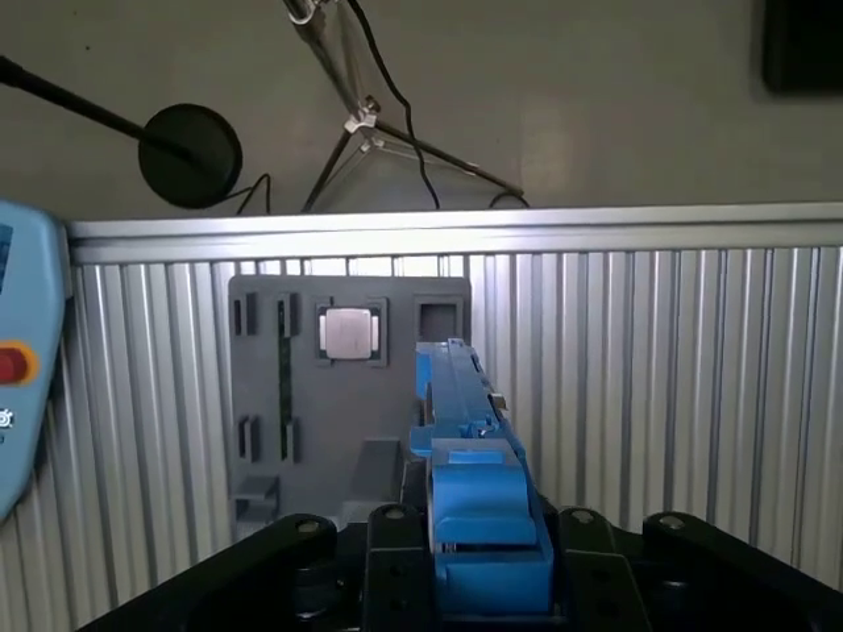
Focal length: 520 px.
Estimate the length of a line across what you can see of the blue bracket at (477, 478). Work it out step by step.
True size ≈ 2.0 cm
Endpoints: (432, 487), (528, 470)
Apparent size = √((528 − 432)² + (487 − 470)²) = 97 px
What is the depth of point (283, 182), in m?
1.24
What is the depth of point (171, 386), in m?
0.46
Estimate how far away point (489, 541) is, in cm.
9.4
